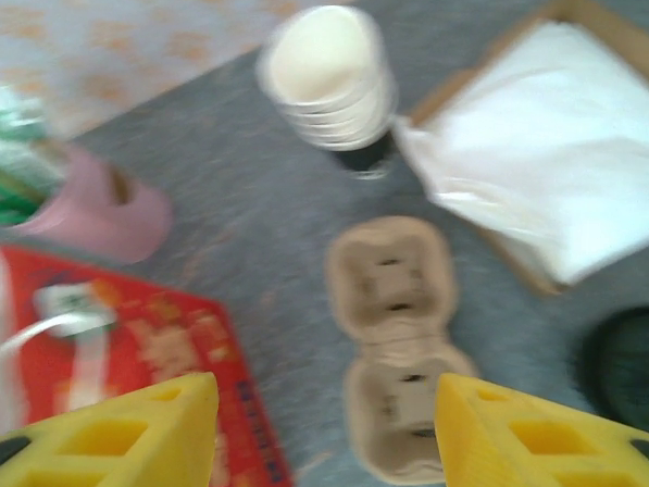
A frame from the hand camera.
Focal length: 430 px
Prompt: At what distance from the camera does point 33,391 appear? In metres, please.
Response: 0.221 m

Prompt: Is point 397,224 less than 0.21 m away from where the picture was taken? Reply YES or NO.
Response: NO

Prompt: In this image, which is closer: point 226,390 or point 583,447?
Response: point 583,447

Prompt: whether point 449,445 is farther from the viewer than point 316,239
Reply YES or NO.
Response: NO

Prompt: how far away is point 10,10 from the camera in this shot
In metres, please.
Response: 0.475 m

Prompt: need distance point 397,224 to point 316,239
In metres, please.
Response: 0.119 m

